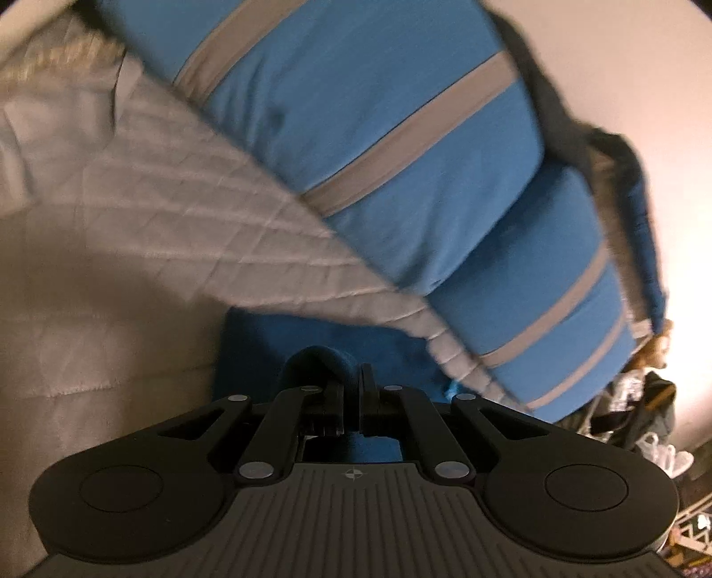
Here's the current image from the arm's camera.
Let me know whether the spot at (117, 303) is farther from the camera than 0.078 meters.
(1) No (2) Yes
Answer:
(2)
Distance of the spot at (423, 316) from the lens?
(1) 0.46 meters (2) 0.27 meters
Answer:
(1)
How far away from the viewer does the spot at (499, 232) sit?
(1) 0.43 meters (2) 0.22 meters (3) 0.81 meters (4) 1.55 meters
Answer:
(1)
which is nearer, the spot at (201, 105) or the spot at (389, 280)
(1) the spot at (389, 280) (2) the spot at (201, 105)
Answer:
(2)
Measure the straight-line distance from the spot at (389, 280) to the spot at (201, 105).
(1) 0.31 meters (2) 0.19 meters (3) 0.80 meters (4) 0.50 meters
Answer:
(1)
